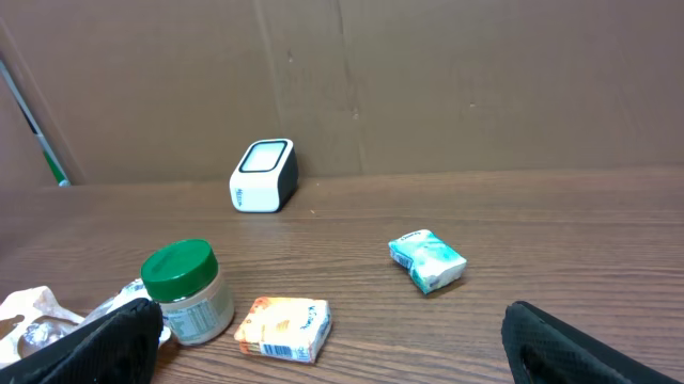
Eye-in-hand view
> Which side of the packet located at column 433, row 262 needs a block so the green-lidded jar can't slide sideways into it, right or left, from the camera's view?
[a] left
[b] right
a
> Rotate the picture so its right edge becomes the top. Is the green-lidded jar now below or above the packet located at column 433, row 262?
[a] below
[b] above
a
